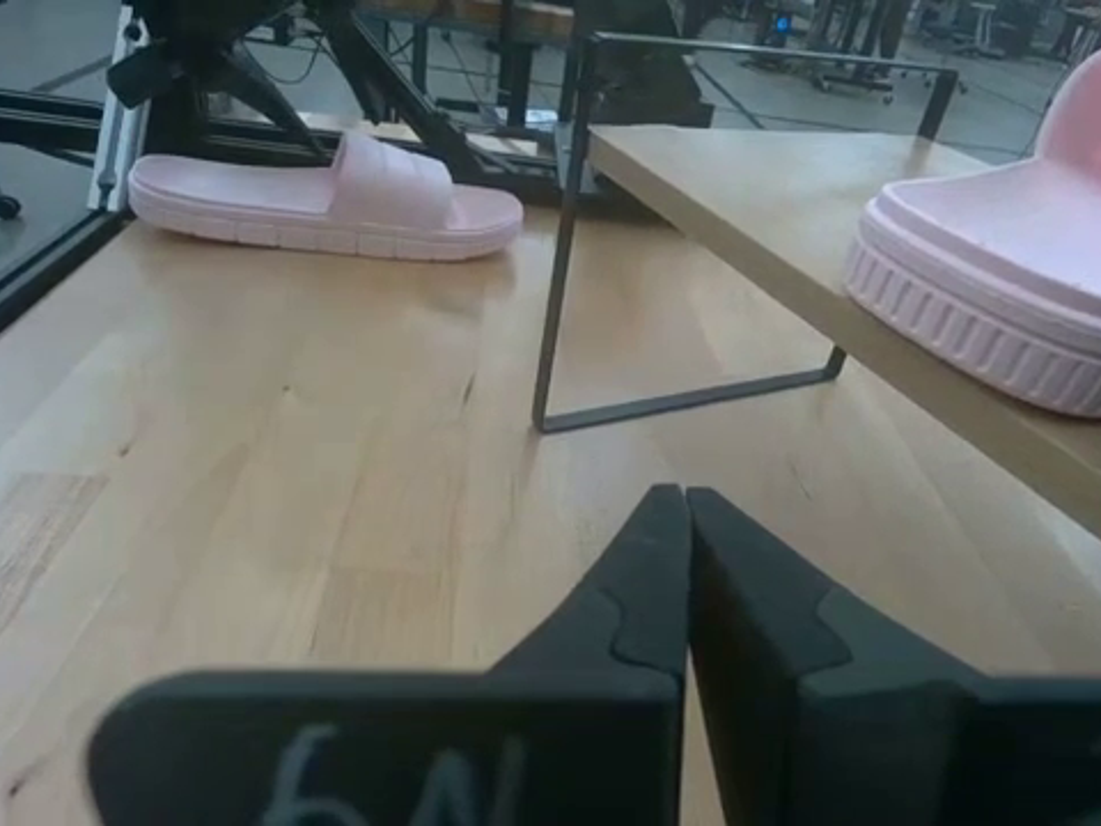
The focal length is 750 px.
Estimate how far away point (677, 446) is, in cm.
37.5
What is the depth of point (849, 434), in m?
0.411
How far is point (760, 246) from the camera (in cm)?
20.5
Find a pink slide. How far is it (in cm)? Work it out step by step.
Position in the image: (379, 207)
Edge pixels: (132, 173), (522, 209)
Size in the image = √((522 − 132)² + (209 − 173)²) = 392 px
True size ≈ 24.7 cm
Distance = focal length × true size ÷ size in the image = 750 × 24.7 ÷ 392 = 47.3 cm
